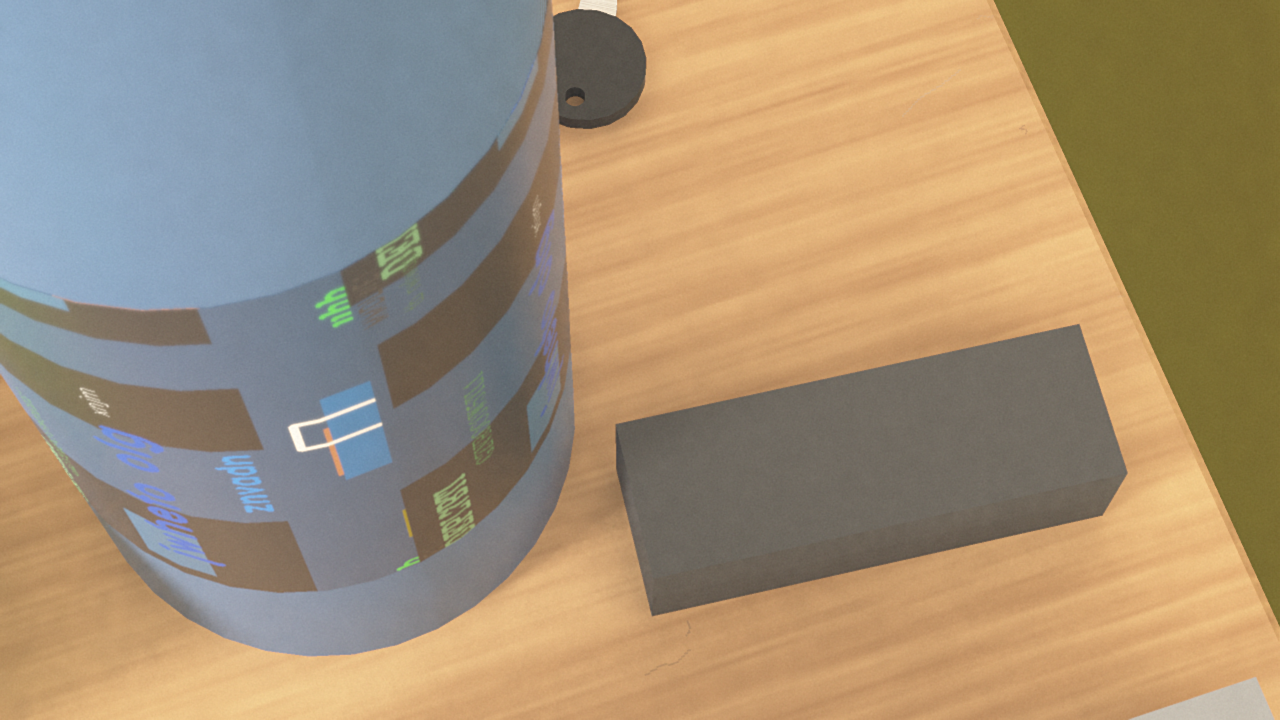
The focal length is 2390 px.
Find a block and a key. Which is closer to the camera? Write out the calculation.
Block: at (867, 468), depth ~ 40.5 cm
Key: at (596, 65), depth ~ 45.5 cm
Compare the depths: 40.5 < 45.5
Closer: block
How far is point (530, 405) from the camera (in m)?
0.37
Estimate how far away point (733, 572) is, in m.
0.41
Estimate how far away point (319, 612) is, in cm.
39.1
